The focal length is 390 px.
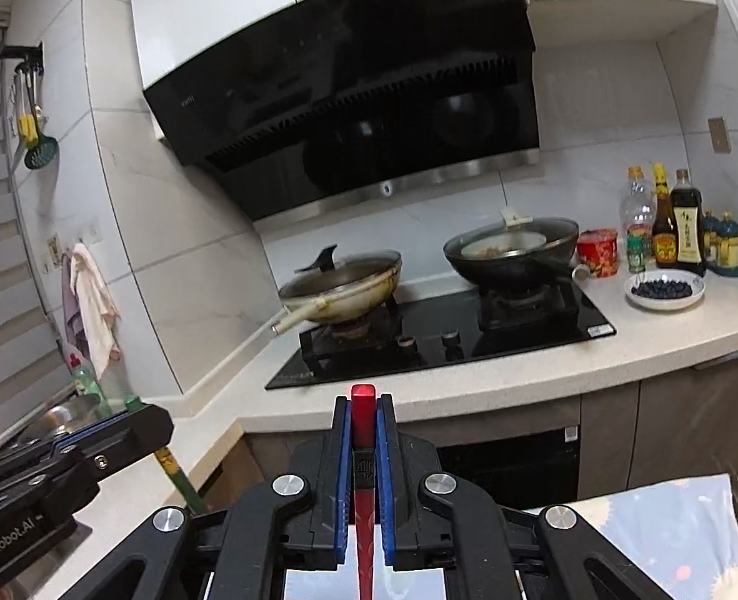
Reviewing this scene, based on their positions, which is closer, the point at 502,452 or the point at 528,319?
the point at 502,452

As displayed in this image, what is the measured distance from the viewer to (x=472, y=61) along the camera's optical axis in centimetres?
66.7

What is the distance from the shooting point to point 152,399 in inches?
32.62

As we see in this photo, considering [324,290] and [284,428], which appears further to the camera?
[324,290]

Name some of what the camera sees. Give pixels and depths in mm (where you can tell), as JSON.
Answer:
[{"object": "patterned cloth", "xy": [676, 544]}, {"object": "red chopstick", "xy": [364, 525], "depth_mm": 125}]

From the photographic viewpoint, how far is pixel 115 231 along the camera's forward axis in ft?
2.302

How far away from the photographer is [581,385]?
0.569 m

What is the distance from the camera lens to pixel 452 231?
1123 mm

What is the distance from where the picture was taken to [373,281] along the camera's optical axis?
0.867 metres

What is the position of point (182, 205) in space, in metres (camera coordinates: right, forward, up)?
(-0.487, 0.911, 0.249)

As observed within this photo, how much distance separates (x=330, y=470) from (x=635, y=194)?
1172 mm

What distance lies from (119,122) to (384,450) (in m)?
0.971

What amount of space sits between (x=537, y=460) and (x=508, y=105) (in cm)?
81.7

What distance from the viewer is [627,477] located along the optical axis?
0.619m

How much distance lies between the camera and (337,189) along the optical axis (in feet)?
3.549

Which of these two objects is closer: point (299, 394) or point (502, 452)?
point (502, 452)

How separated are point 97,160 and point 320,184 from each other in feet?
2.019

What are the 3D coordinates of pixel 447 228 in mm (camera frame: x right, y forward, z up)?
(231, 1124, 213)
